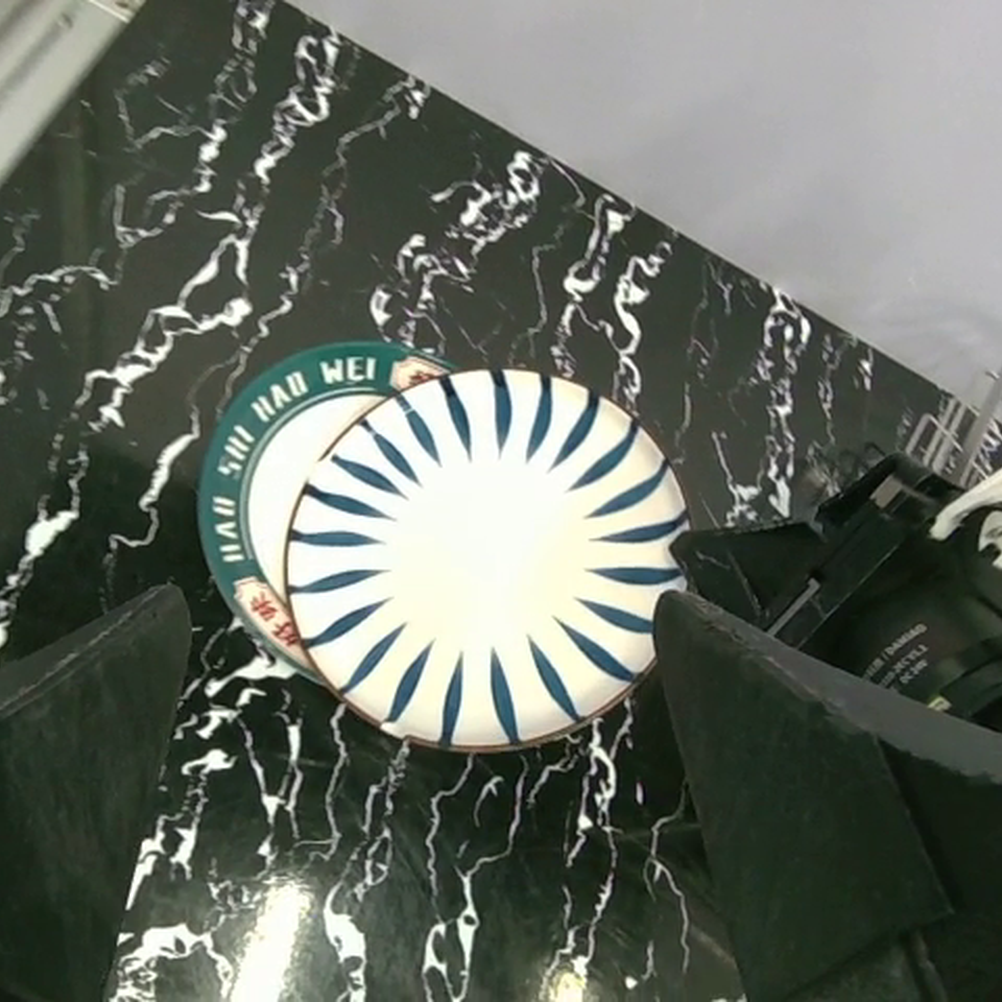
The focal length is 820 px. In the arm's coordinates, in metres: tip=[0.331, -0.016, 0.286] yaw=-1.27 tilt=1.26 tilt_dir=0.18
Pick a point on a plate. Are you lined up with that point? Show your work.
Plate: at (479, 552)
Spot straight below the gripper: (223, 743)
Gap right in the picture ~ 0.094 m
Gap up in the picture ~ 0.081 m
Picture right, in the arm's axes = (cos(yaw), sin(yaw)) = (cos(-1.27), sin(-1.27)) = (0.296, -0.955)
Picture up, in the arm's axes = (-sin(yaw), cos(yaw)) = (0.955, 0.296)
Move = gap right * picture right + gap up * picture up = 0.094 * (0.296, -0.955) + 0.081 * (0.955, 0.296) = (0.105, -0.066) m
Target = tip + move = (0.331, -0.016) + (0.105, -0.066) = (0.436, -0.082) m
Length of the move = sqrt(0.105**2 + (-0.066)**2) = 0.124 m
Lined up (within 0.02 m)? 0.124 >= 0.02, so no
